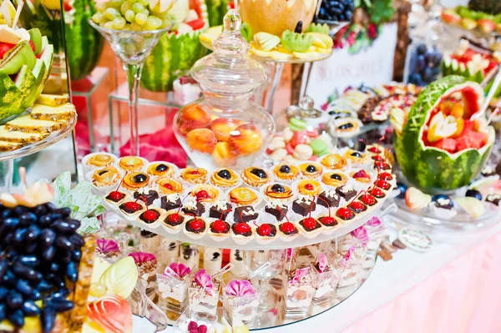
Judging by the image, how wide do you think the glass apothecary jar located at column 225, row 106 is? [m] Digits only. 0.16
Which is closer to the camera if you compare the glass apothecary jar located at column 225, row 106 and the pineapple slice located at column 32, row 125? pineapple slice
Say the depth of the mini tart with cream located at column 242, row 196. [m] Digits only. 1.27
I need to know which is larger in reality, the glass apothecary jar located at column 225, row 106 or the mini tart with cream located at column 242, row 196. glass apothecary jar
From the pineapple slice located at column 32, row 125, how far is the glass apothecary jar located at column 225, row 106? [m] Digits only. 0.38
